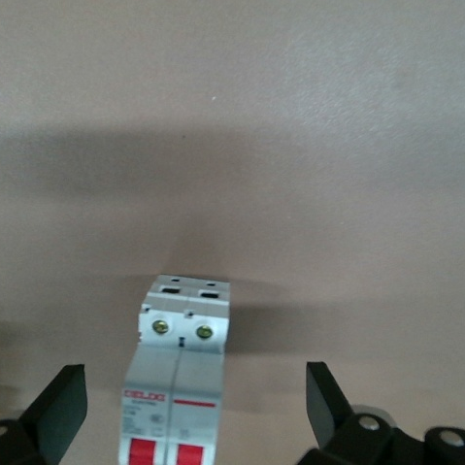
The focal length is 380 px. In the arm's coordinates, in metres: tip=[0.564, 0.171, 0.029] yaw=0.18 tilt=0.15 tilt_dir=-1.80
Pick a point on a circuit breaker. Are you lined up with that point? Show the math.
Circuit breaker: at (178, 378)
Spot straight below the gripper: (195, 370)
Offset right in the picture ≈ -0.005 m
Offset up in the picture ≈ 0.008 m (as if seen from straight overhead; perspective puts the point's pixel below the landing spot)
Picture right, in the arm's axes = (cos(yaw), sin(yaw)) = (cos(0.18), sin(0.18)) = (0.984, 0.179)
Picture up, in the arm's axes = (-sin(yaw), cos(yaw)) = (-0.179, 0.984)
Move = offset right × picture right + offset up × picture up = -0.005 × (0.984, 0.179) + 0.008 × (-0.179, 0.984) = (-0.006, 0.007) m
Goal = tip + move = (0.564, 0.171) + (-0.006, 0.007) = (0.558, 0.178) m
Distance to move = √((-0.006)² + 0.007²) = 0.009 m
Lined up (within 0.02 m)? 0.009 < 0.02, so yes
